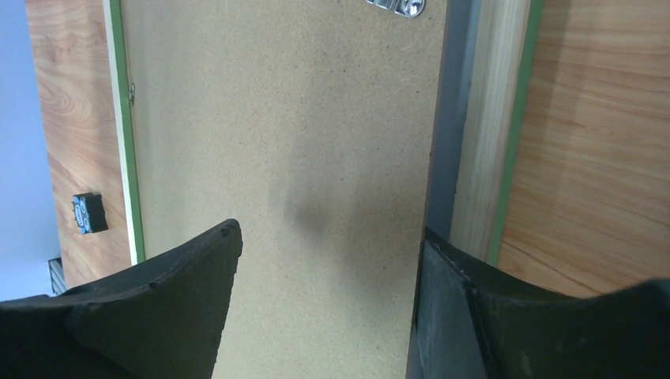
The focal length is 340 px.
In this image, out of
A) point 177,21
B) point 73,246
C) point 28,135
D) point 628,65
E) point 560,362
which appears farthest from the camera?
point 28,135

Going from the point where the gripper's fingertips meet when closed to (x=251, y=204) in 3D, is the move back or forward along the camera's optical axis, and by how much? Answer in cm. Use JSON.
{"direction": "forward", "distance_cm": 4.9}

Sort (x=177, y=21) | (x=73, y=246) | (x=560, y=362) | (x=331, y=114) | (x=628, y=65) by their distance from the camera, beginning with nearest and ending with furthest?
(x=560, y=362) → (x=628, y=65) → (x=331, y=114) → (x=177, y=21) → (x=73, y=246)

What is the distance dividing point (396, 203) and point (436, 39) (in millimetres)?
60

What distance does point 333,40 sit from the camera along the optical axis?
0.14 metres

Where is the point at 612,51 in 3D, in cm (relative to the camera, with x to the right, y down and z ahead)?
(8.9, -4.3, 10.6)

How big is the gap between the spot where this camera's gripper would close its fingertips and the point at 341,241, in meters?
0.01

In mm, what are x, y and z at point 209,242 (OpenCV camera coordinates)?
(-41, 18, 115)

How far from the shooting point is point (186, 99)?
0.24 metres

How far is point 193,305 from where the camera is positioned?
100 mm

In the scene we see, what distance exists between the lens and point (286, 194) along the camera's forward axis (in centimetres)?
17.5

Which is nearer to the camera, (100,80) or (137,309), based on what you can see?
(137,309)

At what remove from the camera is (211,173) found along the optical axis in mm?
226

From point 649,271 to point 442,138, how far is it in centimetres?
7.9

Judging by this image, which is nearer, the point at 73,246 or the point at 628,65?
the point at 628,65

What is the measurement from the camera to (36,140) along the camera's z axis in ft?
2.06

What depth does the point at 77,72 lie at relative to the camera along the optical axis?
0.42 metres

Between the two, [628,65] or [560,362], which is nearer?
[560,362]

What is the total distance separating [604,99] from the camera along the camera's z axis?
0.11 meters

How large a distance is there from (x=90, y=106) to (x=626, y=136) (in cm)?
49.5

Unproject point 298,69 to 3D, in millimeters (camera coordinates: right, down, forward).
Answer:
(-16, -55, 159)

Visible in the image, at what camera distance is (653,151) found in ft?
0.34

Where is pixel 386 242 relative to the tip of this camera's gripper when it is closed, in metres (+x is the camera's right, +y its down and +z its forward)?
(0.028, 0.004, -0.012)

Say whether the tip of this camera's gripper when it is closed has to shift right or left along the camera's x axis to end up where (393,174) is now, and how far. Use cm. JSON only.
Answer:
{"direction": "right", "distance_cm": 3.0}

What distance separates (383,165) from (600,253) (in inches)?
3.22

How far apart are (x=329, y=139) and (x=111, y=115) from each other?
330 mm

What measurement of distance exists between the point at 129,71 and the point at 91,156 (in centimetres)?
19.9
